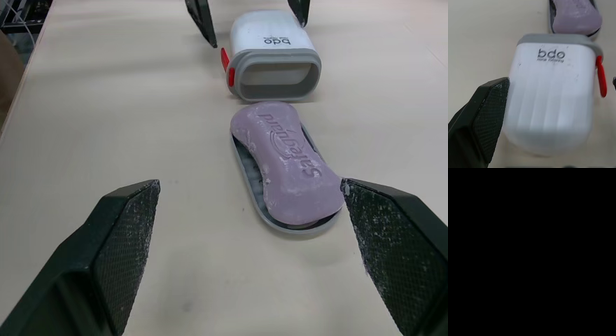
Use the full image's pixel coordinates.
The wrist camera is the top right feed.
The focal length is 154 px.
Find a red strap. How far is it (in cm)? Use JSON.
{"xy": [601, 78], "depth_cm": 10.5}
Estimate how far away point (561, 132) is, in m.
0.08
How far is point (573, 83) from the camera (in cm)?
9.0
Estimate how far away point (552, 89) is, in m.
0.09
